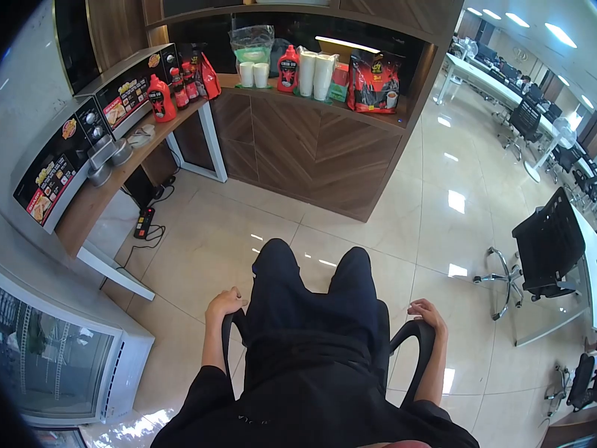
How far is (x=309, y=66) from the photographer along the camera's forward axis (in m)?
0.770

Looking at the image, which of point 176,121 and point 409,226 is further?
point 409,226

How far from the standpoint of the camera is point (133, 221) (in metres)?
1.373

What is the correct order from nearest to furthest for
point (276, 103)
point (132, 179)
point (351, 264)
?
point (351, 264)
point (276, 103)
point (132, 179)

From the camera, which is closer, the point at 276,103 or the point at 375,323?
the point at 375,323

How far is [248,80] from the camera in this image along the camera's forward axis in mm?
934

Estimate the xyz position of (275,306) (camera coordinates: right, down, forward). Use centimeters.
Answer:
(-6.7, 22.9, 60.8)

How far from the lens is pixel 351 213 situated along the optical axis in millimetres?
1427

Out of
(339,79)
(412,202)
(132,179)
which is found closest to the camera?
(339,79)

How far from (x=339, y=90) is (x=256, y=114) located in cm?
44.8

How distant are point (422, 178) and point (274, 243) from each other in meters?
1.538

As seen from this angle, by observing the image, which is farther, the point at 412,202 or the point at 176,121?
the point at 412,202

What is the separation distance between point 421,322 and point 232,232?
116.4 centimetres

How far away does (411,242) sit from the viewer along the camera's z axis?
4.618ft

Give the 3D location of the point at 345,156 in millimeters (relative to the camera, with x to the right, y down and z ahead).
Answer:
(232, -337, 1092)

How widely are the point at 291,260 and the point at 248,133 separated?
2.678 feet

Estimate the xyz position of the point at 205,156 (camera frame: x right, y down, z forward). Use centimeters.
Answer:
(-87.8, -62.6, 195.6)

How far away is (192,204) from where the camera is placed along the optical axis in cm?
149.8

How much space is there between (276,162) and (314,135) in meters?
0.330

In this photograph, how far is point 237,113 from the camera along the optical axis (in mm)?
1120

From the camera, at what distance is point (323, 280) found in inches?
47.76

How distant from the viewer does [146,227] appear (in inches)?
53.59

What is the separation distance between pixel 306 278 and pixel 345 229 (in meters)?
0.439
